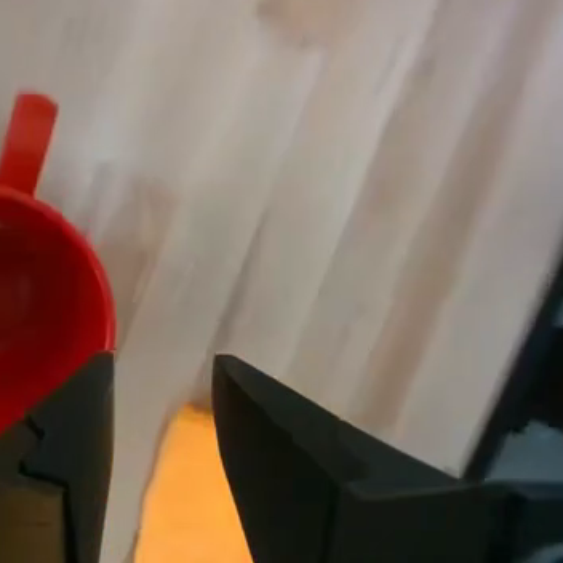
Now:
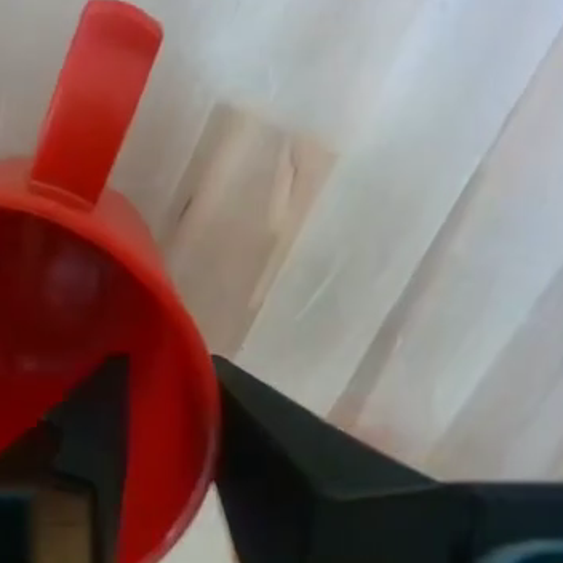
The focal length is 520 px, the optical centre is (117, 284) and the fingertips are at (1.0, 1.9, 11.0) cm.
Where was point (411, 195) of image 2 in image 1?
[231, 210]
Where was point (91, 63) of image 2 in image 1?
[19, 133]
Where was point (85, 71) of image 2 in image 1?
[15, 136]
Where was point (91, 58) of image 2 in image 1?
[19, 130]
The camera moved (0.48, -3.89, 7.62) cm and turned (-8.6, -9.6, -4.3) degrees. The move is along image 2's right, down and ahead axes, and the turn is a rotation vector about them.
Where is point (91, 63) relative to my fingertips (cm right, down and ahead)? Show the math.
In image 1: (19, 133)
Lens distortion: small
Without the rotation = (19, 133) rotated by (8.6, 9.6, 4.3) degrees = (119, 43)
Disparity in x = 119 - 91 = 28 px
Pixels from centre = 119 - 117 = 2 px
Depth = (focal length × move right - pixels from centre × move ahead) / disparity = (520 × 0.48 - 2 × 7.62) / 28 = (249.6 - 15.24) / 28 = 234.36 / 28 = 8.4 cm
Right of the camera = (x - centre x) × depth / focal length = (91 - 117) × 8.4 / 520 = -0.4 cm
Down from the camera = (y - centre y) × depth / focal length = (63 - 284) × 8.4 / 520 = -3.6 cm
Offset = (right, down, depth) - fingertips = (-0.4, -3.6, 8.4) - (1.0, 1.9, 11.0) = (-1.4, -5.5, -2.6) cm
Between the fingers? no
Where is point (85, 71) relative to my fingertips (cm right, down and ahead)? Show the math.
In image 1: (15, 136)
Lens distortion: small
Without the rotation = (15, 136) rotated by (8.6, 9.6, 4.3) degrees = (115, 46)
Disparity in x = 115 - 85 = 30 px
Pixels from centre = 115 - 117 = -2 px
Depth = (focal length × move right - pixels from centre × move ahead) / disparity = (520 × 0.48 - (-2) × 7.62) / 30 = (249.6 - (-15.24)) / 30 = 264.84 / 30 = 8.8 cm
Right of the camera = (x - centre x) × depth / focal length = (85 - 117) × 8.8 / 520 = -0.5 cm
Down from the camera = (y - centre y) × depth / focal length = (71 - 284) × 8.8 / 520 = -3.6 cm
Offset = (right, down, depth) - fingertips = (-0.5, -3.6, 8.8) - (1.0, 1.9, 11.0) = (-1.5, -5.5, -2.2) cm
Between the fingers? no
